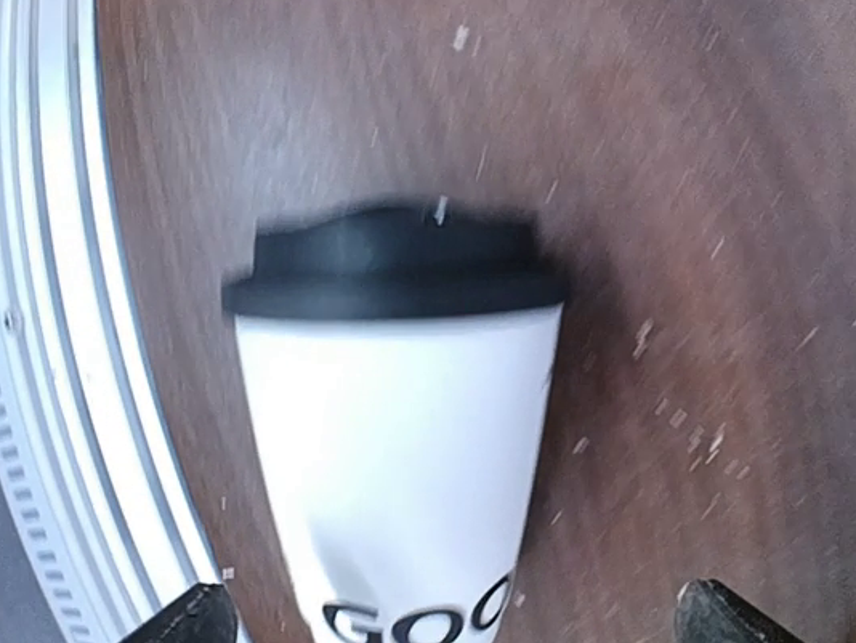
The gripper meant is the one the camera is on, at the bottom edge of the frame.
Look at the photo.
Q1. Left or right: where is the metal rail @ (23, 353) relative to the jaws? Tell me briefly.
A1. From what I can see, left.

Q2. How far does the TCP still need to travel forward to reach the level of the metal rail @ (23, 353) (millimeters)? Answer in a sentence.
A2. That'd be 121 mm.

